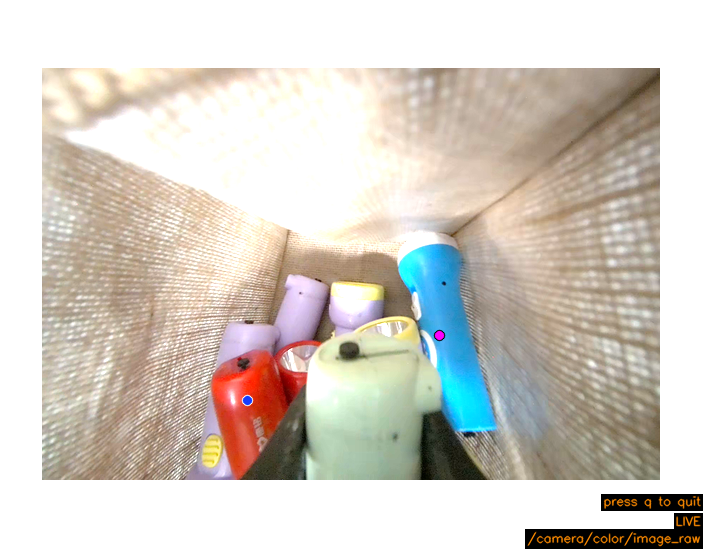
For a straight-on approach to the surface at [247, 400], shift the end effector seven centimetres to the left and three centimetres down.
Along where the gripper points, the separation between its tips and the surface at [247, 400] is two centimetres.
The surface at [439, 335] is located six centimetres from the end effector's fingertips.
